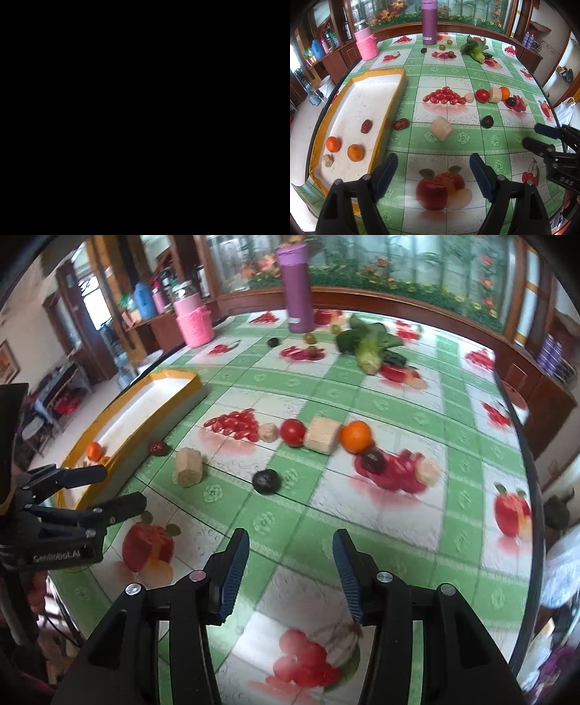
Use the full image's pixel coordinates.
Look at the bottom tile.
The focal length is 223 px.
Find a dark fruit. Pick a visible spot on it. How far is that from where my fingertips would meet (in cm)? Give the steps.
Where the fingertips would meet: pixel (290, 537), depth ≈ 12.9 cm
Dark fruit: pixel (266, 482), depth ≈ 20.8 cm
Ahead = object depth − fingertip depth = 20.8 − 12.9 = 7.9 cm
Right of the fingertips ≈ -2.1 cm
Down from the fingertips ≈ -3.1 cm
Total distance = √(ahead² + right² + down²) = √(7.9² + (-2.1)² + (-3.1)²) = 8.7 cm
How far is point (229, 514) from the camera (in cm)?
21.0
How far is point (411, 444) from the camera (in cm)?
23.2
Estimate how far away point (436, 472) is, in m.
0.193
